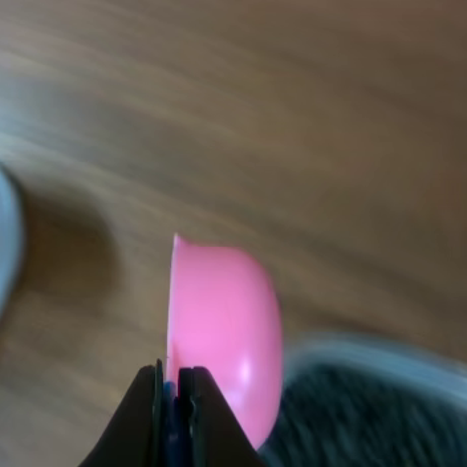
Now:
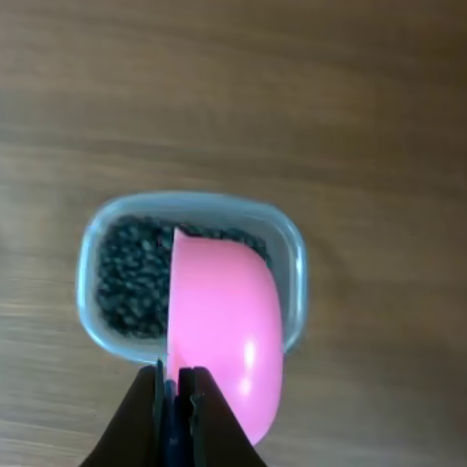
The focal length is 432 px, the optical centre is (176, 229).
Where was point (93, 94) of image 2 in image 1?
[291, 162]
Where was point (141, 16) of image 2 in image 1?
[375, 77]
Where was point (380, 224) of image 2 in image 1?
out of view
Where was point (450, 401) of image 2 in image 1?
out of view
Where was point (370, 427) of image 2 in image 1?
out of view
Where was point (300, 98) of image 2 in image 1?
out of view
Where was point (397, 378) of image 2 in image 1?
out of view
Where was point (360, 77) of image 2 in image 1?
out of view
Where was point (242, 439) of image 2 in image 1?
on the gripper
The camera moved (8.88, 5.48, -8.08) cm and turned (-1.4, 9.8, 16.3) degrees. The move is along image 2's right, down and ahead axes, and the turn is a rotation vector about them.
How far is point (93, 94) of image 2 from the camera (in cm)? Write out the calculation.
Match in image 1: (291, 162)
Lens distortion: small
With the camera's turn undone = (291, 162) rotated by (1.4, -9.8, -16.3) degrees = (192, 134)
Disparity in x = 192 - 93 = 99 px
Pixels from centre = 192 - 176 = 16 px
Depth = (focal length · move right - pixels from centre · move ahead) / disparity = (432 · 8.88 - 16 · (-8.08)) / 99 = (3836.16 - (-129.28)) / 99 = 3965.44 / 99 = 40.1 cm
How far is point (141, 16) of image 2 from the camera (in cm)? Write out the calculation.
Match in image 1: (375, 77)
Lens distortion: small
With the camera's turn undone = (375, 77) rotated by (1.4, -9.8, -16.3) degrees = (245, 36)
Disparity in x = 245 - 141 = 104 px
Pixels from centre = 245 - 176 = 69 px
Depth = (focal length · move right - pixels from centre · move ahead) / disparity = (432 · 8.88 - 69 · (-8.08)) / 104 = (3836.16 - (-557.52)) / 104 = 4393.68 / 104 = 42.2 cm
